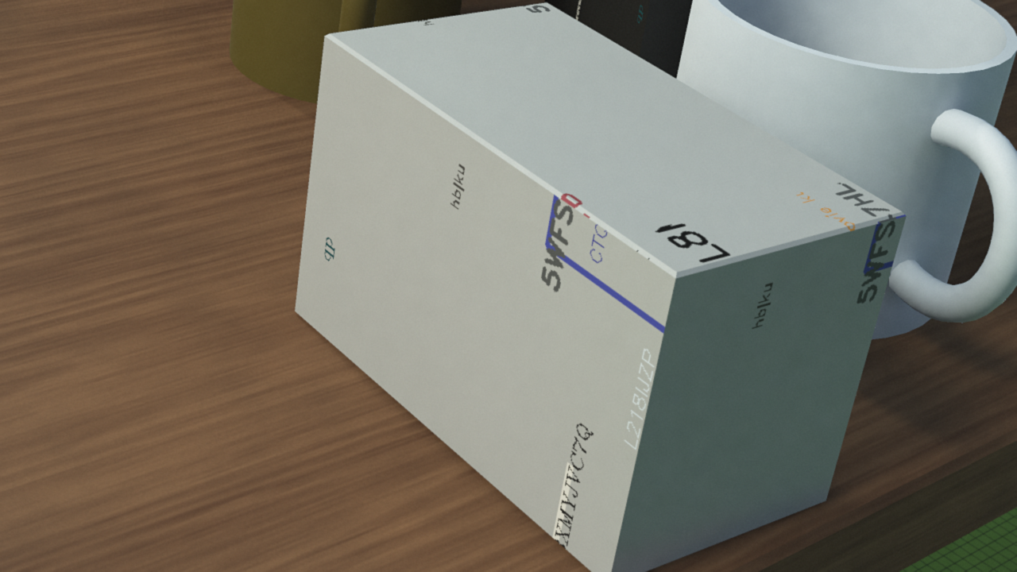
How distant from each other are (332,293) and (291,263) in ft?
0.14

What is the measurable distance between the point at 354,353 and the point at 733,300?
11.7cm

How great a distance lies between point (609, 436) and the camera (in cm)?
39.0

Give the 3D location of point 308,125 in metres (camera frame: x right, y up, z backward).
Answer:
(-0.061, 0.049, -0.579)

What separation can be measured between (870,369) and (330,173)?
154mm

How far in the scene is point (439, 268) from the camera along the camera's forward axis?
42.5 centimetres

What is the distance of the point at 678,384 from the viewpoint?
0.38 meters

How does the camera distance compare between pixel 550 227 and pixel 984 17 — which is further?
pixel 984 17

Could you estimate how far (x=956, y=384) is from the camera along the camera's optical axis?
49.9 centimetres

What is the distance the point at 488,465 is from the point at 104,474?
0.09 meters

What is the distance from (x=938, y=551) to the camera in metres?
1.75

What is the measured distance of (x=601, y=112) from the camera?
42.6cm

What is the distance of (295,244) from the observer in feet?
1.68

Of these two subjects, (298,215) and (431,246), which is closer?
(431,246)

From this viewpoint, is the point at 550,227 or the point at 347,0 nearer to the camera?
the point at 550,227

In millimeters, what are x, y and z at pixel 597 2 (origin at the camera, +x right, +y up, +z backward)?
(28, 90, -599)

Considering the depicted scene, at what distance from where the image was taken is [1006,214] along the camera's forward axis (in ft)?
1.52
